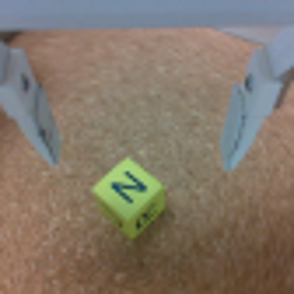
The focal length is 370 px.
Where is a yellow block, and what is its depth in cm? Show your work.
Pixel: (127, 197)
Endpoints: (109, 217), (151, 175)
Apparent span = sqrt((151 - 109)^2 + (217 - 175)^2) = 59 px
Physical span: about 3.8 cm
Distance = focal length * physical span / apparent span = 370 * 3.8 / 59 = 23.8 cm
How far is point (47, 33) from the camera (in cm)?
39.0
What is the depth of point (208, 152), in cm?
29.2
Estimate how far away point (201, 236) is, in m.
0.253
